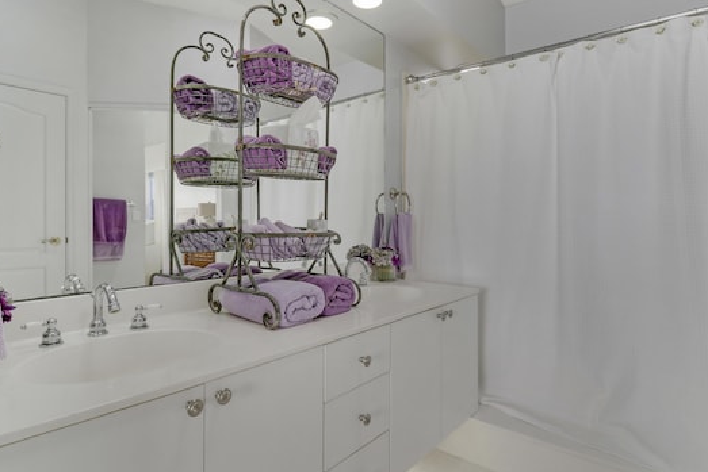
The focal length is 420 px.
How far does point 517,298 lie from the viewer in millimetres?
1955

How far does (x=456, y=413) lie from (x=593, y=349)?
2.07 ft

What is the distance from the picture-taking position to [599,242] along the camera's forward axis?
1743mm

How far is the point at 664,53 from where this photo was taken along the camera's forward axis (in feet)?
5.12

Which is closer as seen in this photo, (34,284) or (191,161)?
(34,284)

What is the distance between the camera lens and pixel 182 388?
0.85m

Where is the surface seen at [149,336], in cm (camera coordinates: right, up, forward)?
(-56, -28, 119)

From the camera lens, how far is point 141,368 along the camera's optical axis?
1.16m

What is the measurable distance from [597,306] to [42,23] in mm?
2118

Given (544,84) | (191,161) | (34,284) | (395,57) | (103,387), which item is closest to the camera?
(103,387)

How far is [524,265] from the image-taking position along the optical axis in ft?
6.34

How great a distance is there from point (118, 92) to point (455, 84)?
1.53 metres

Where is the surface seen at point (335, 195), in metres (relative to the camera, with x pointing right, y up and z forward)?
(-0.09, 0.20, 2.09)

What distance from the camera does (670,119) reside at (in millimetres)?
1550

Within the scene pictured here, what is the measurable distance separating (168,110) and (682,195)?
72.5 inches

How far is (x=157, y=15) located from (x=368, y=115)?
110 cm

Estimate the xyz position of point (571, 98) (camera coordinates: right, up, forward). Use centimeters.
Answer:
(94, 59, 178)

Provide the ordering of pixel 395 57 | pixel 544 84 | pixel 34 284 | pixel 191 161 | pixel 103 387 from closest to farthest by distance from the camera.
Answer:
pixel 103 387, pixel 34 284, pixel 191 161, pixel 544 84, pixel 395 57

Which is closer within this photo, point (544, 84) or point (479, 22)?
point (544, 84)

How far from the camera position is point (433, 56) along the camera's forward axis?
7.94ft

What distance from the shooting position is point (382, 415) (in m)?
1.37

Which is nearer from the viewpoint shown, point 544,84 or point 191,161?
point 191,161

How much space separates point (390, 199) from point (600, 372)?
123 centimetres
